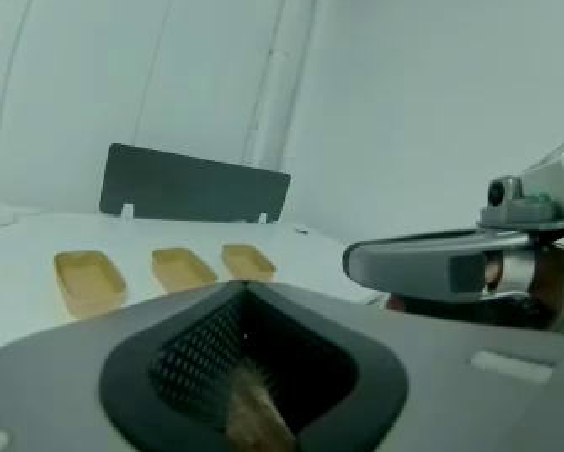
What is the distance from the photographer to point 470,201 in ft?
3.025

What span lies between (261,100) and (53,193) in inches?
36.60

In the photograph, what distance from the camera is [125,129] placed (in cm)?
74.2

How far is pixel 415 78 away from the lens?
971mm

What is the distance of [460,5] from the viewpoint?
2.557 feet

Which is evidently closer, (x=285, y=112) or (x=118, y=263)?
(x=118, y=263)

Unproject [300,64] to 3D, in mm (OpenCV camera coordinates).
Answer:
(122, -828, 1155)

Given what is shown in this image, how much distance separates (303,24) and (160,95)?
880 millimetres

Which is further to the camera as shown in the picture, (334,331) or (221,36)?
(221,36)

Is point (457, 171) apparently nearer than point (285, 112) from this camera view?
Yes

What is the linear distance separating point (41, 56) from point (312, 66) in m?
1.199

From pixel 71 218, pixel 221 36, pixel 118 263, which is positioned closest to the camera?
pixel 118 263

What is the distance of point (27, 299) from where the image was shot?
0.333 m

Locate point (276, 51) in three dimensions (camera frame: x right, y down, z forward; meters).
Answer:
(-0.001, -0.773, 0.963)

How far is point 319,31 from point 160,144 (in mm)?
1018

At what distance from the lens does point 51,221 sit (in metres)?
0.568

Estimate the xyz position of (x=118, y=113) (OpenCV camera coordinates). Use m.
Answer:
(-0.565, -0.367, 0.703)

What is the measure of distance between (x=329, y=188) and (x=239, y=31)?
0.860 meters

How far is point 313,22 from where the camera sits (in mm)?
1078

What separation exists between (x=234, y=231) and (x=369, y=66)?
101.4 centimetres

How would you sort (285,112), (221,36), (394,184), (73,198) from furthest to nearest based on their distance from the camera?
(285,112), (394,184), (221,36), (73,198)

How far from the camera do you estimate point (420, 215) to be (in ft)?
3.415

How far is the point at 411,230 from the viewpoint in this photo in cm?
106.7
